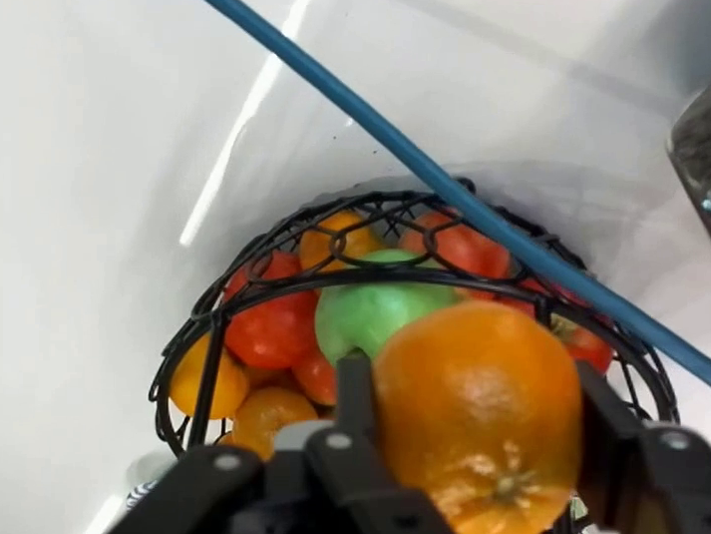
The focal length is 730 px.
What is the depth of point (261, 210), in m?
0.45
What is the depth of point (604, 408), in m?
0.14
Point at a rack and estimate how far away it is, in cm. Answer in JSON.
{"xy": [207, 377], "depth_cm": 35.0}
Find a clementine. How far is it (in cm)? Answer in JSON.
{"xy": [477, 413], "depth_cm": 13.9}
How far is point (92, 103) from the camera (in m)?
0.41
